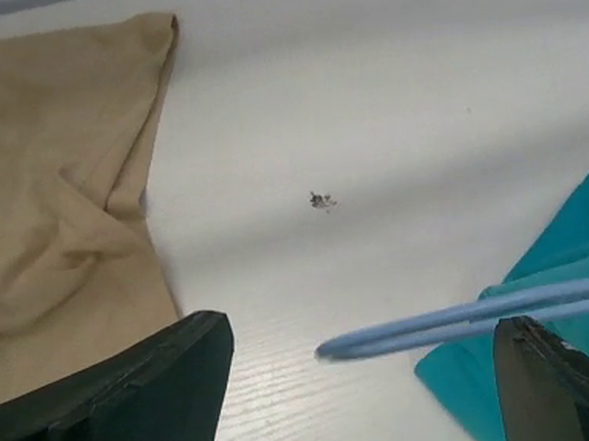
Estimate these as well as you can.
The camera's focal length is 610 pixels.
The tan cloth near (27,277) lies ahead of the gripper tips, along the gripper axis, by 16.1 centimetres.
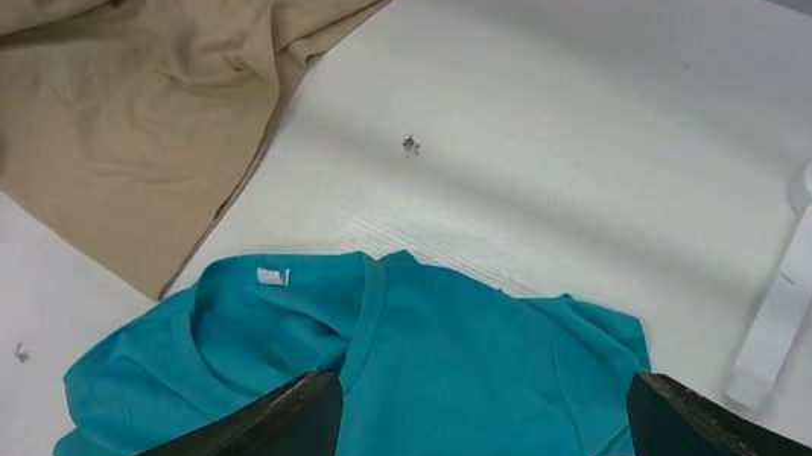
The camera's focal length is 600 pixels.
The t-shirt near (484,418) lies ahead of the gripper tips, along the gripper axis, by 11.0 centimetres.
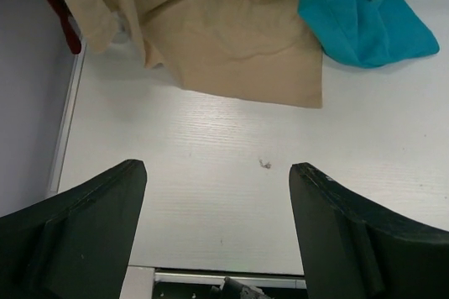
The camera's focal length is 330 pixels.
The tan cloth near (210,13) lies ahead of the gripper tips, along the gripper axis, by 38.3 centimetres.
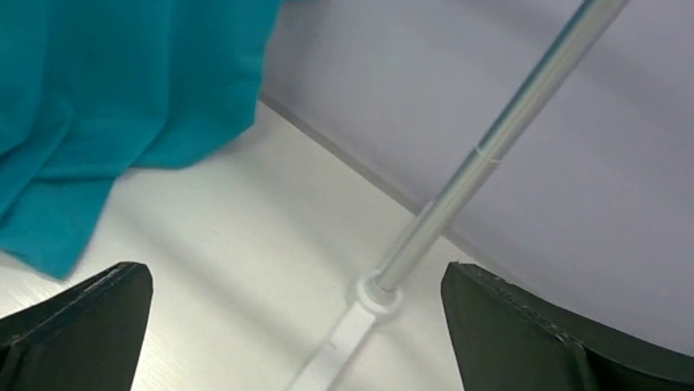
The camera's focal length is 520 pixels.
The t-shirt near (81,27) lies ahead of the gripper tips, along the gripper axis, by 36.3 centimetres.
